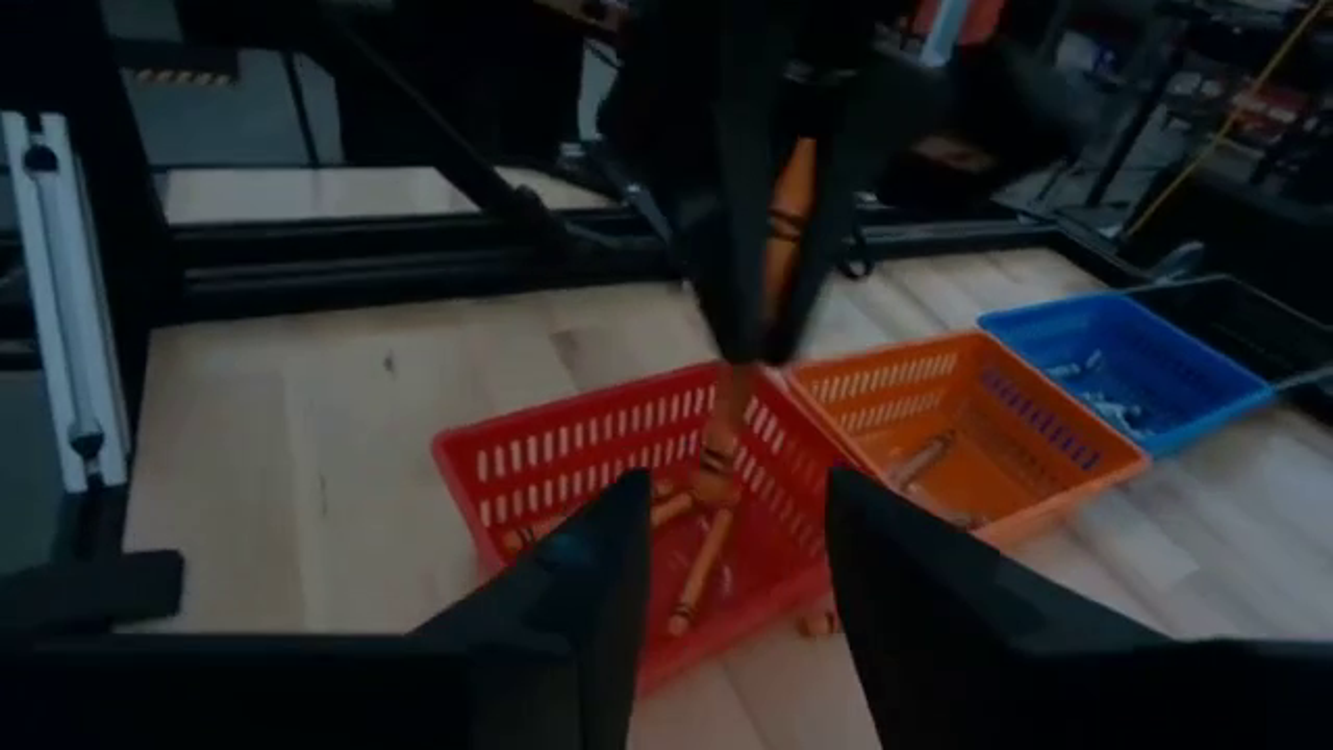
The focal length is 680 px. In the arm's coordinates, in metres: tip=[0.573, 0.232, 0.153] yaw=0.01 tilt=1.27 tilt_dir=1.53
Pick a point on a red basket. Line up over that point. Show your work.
Red basket: pixel (530, 461)
Going straight down, the gripper lands: below the image
Error right in the image ≈ -0.051 m
Error up in the image ≈ 0.123 m
Image right, in the arm's axes = (cos(yaw), sin(yaw)) = (cos(0.01), sin(0.01)) = (1.000, 0.010)
Image up, in the arm's axes = (-sin(yaw), cos(yaw)) = (-0.010, 1.000)
Move = error right × image right + error up × image up = -0.051 × (1.000, 0.010) + 0.123 × (-0.010, 1.000) = (-0.052, 0.122) m
Target = tip + move = (0.573, 0.232) + (-0.052, 0.122) = (0.521, 0.354) m
Distance to move = √((-0.052)² + 0.122²) = 0.133 m
Lined up before the move (within 0.02 m)? 0.133 ≥ 0.02, so no
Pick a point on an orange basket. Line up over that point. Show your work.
Orange basket: pixel (942, 396)
Going straight down, the gripper lands: below the image
Error right in the image ≈ 0.173 m
Error up in the image ≈ 0.233 m
Image right, in the arm's axes = (cos(yaw), sin(yaw)) = (cos(0.01), sin(0.01)) = (1.000, 0.010)
Image up, in the arm's axes = (-sin(yaw), cos(yaw)) = (-0.010, 1.000)
Move = error right × image right + error up × image up = 0.173 × (1.000, 0.010) + 0.233 × (-0.010, 1.000) = (0.171, 0.235) m
Target = tip + move = (0.573, 0.232) + (0.171, 0.235) = (0.744, 0.467) m
Distance to move = √(0.171² + 0.235²) = 0.291 m
Lined up before the move (within 0.02 m)? 0.291 ≥ 0.02, so no
